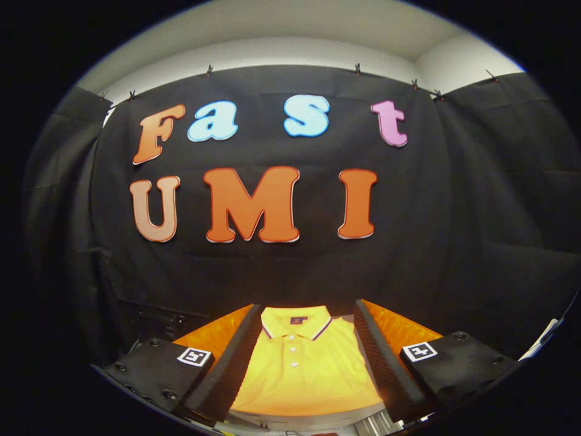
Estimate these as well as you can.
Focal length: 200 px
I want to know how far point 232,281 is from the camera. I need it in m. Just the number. 0.853
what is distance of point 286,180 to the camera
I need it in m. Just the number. 0.810
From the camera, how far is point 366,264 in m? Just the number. 0.874
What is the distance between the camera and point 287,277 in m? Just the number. 0.857
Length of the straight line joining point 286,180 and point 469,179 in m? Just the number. 0.952
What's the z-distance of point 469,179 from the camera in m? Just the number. 0.702
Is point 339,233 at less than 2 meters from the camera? Yes
